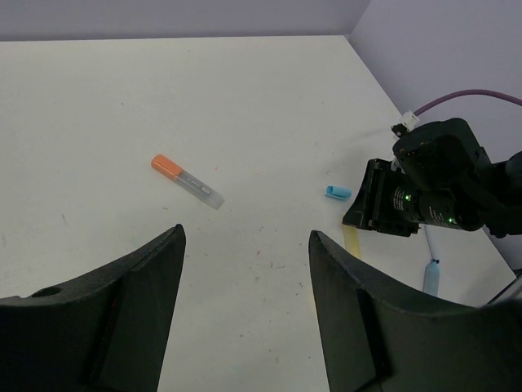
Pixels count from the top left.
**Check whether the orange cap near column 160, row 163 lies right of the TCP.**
No

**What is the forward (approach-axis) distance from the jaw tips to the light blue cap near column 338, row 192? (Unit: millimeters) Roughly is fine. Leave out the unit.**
282

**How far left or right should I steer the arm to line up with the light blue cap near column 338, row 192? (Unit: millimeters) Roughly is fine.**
right 138

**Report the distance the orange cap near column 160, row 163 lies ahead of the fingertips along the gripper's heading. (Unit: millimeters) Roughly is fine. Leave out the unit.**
253

